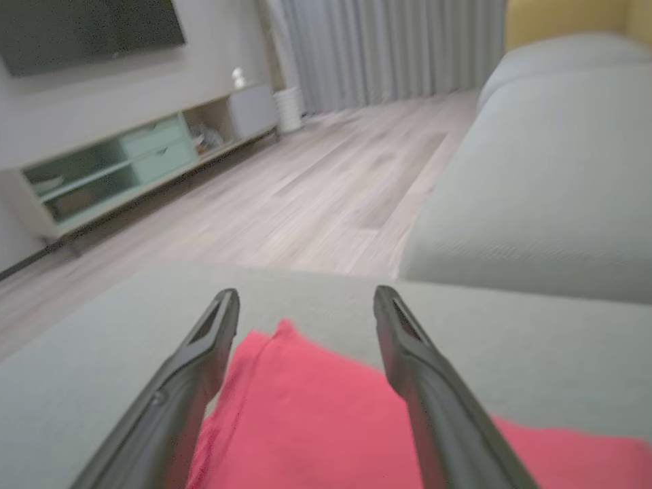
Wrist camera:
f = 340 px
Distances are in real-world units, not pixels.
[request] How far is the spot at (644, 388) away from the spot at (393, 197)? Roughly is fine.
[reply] 129 cm
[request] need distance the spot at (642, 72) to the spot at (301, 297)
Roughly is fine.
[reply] 111 cm
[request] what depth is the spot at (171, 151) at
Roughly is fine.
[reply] 207 cm
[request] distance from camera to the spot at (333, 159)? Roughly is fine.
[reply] 213 cm
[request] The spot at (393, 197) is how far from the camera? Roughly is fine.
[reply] 144 cm
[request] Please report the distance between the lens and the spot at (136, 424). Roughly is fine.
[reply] 6 cm
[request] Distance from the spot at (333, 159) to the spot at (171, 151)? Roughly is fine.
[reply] 101 cm
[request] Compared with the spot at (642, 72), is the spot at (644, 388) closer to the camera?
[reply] Yes
